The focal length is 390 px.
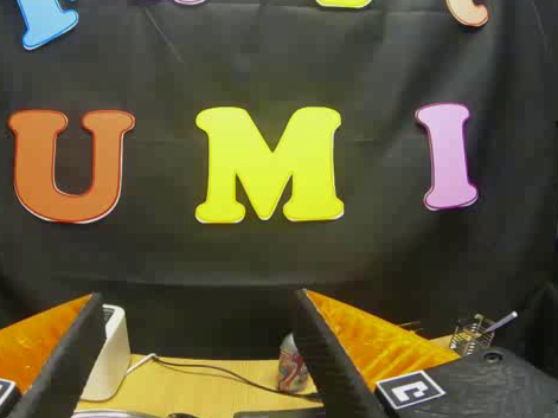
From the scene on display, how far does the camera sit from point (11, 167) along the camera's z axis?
0.70m

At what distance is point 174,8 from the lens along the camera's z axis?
2.403 feet

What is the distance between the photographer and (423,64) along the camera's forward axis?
828mm

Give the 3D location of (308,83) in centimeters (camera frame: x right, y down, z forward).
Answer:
(7.4, -31.6, 81.1)

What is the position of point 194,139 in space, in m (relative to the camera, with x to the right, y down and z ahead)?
(-0.178, -0.167, 0.776)

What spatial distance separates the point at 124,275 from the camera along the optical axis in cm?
78.4

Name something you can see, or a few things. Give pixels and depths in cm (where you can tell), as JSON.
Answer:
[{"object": "can", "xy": [292, 366], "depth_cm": 59.8}, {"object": "wire holder", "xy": [472, 336]}]

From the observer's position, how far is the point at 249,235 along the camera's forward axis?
81.7 cm

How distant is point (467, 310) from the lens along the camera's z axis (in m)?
0.93

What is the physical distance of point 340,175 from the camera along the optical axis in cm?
83.5

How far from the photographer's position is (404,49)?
2.685ft

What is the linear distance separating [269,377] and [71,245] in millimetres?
528

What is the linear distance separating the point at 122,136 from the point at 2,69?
0.38m

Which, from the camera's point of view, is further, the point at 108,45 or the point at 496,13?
the point at 496,13

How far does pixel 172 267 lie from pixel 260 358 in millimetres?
338

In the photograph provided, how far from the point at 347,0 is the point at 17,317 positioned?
123.2 cm

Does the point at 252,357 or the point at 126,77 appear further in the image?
the point at 252,357
